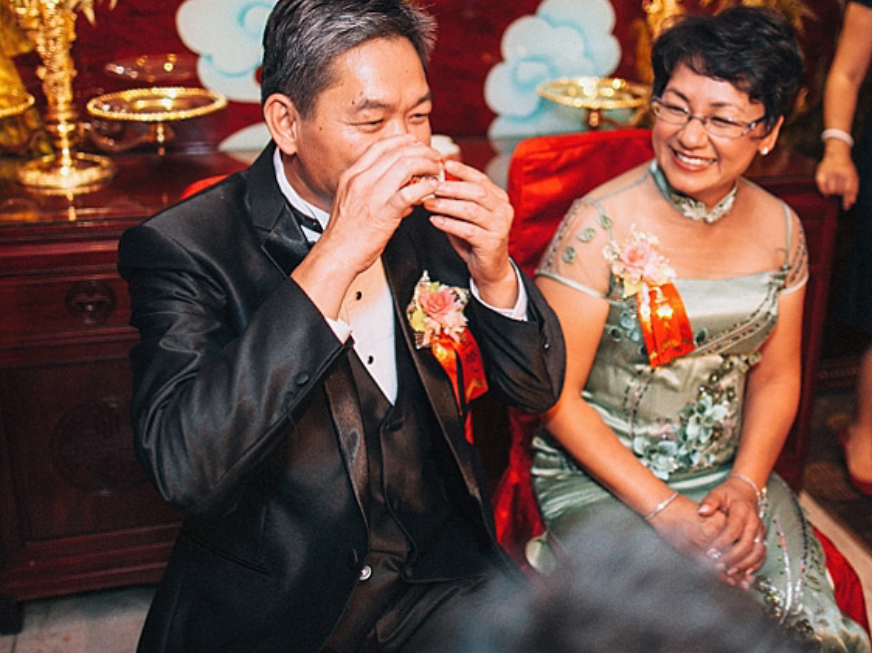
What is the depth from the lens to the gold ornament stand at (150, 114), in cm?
241.6
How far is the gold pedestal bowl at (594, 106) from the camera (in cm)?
282.2
